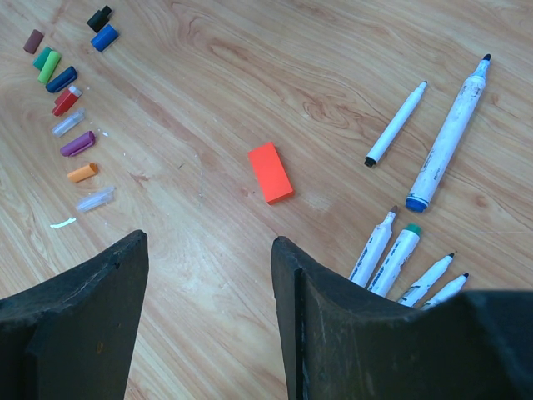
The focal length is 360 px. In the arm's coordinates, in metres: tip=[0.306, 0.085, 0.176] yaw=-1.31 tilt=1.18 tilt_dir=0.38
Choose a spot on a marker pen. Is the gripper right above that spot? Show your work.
Marker pen: pixel (404, 246)
Spot straight below the gripper: (271, 273)
Error right in the image ~ 0.101 m
Error up in the image ~ 0.015 m
Image right, in the arm's axes = (cos(yaw), sin(yaw)) = (cos(-1.31), sin(-1.31)) = (0.258, -0.966)
Image up, in the arm's axes = (-sin(yaw), cos(yaw)) = (0.966, 0.258)
Move = error right * image right + error up * image up = 0.101 * (0.258, -0.966) + 0.015 * (0.966, 0.258) = (0.041, -0.094) m
Target = tip + move = (0.306, 0.085) + (0.041, -0.094) = (0.347, -0.009) m
Length of the move = sqrt(0.041**2 + (-0.094)**2) = 0.103 m
Lined up (within 0.02 m)? 0.103 >= 0.02, so no
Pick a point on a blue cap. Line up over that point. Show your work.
Blue cap: pixel (107, 35)
Spot straight below the gripper: (271, 273)
Error right in the image ~ -0.179 m
Error up in the image ~ 0.275 m
Image right, in the arm's axes = (cos(yaw), sin(yaw)) = (cos(-1.31), sin(-1.31)) = (0.258, -0.966)
Image up, in the arm's axes = (-sin(yaw), cos(yaw)) = (0.966, 0.258)
Move = error right * image right + error up * image up = -0.179 * (0.258, -0.966) + 0.275 * (0.966, 0.258) = (0.219, 0.244) m
Target = tip + move = (0.306, 0.085) + (0.219, 0.244) = (0.525, 0.329) m
Length of the move = sqrt(0.219**2 + 0.244**2) = 0.328 m
Lined up before moving (within 0.02 m)? 0.328 >= 0.02, so no
